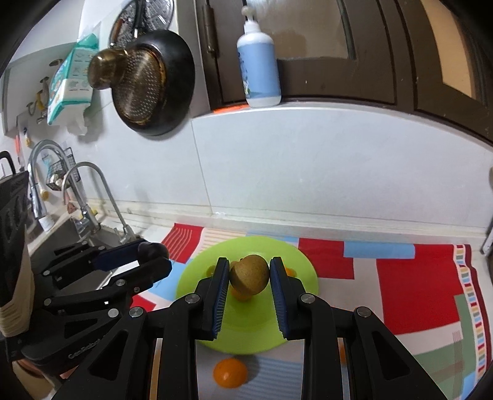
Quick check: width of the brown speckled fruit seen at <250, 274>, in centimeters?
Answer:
3
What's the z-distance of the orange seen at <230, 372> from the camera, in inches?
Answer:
6
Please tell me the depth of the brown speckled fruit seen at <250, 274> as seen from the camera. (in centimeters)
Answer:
11
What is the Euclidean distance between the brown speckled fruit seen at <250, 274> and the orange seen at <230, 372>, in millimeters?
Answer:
142
